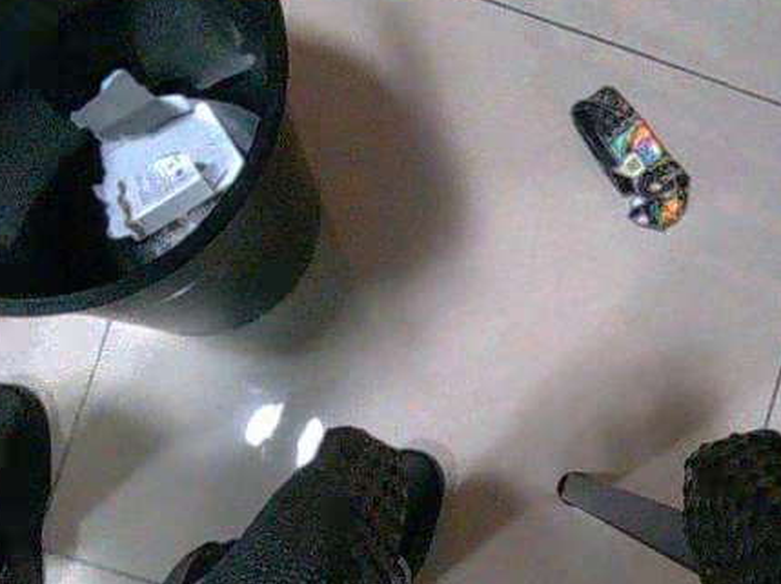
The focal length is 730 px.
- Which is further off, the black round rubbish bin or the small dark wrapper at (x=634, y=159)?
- the small dark wrapper
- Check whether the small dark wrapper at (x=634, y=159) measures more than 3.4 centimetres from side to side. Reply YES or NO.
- YES
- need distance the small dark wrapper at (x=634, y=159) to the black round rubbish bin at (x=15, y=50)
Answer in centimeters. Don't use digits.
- forty-five centimetres
